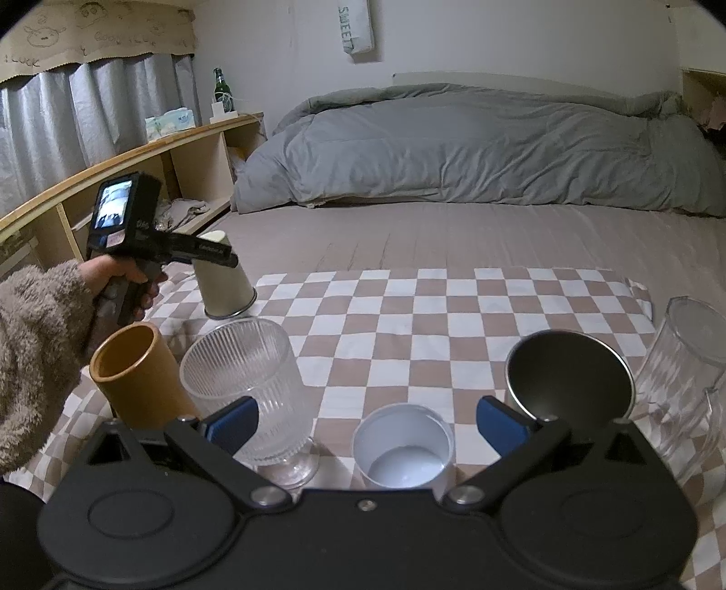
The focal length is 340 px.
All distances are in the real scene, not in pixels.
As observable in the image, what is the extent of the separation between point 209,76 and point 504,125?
1.256 metres

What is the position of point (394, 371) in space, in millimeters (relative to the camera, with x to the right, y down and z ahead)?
(23, 55, 331)

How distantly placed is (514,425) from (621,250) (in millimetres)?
788

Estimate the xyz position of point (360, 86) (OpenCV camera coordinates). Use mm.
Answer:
(-42, -906, 1126)

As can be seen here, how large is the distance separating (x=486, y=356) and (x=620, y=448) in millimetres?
266

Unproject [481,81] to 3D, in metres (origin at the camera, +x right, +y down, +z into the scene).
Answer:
(0.434, -0.909, 1.039)

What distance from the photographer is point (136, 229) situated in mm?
266

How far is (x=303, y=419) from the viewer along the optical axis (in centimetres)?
21.1

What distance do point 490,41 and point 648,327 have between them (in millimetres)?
1250

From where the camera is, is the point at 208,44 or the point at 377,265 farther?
the point at 208,44

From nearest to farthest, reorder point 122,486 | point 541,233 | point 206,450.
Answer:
point 122,486, point 206,450, point 541,233

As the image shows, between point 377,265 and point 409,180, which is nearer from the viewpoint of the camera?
point 377,265

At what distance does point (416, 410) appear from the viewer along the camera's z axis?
0.759 feet

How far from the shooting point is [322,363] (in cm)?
35.1

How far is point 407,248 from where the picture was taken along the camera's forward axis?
723 millimetres

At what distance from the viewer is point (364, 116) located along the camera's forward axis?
1.003 m

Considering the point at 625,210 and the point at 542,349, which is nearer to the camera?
the point at 542,349

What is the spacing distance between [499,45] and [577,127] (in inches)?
18.30

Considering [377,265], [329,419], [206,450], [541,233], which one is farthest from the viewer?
[541,233]

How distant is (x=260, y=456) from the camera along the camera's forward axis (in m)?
0.197

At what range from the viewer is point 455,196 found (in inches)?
37.25

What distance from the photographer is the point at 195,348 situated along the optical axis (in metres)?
0.199

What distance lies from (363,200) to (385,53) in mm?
675
